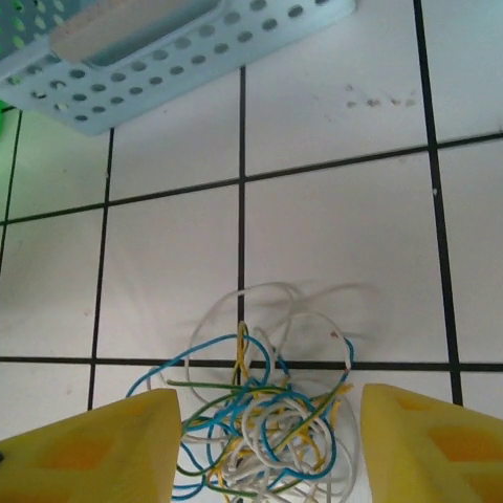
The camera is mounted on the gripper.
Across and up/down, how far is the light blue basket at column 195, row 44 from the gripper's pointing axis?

37 millimeters left, then 75 millimeters up

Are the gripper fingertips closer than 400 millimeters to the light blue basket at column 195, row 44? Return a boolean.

True

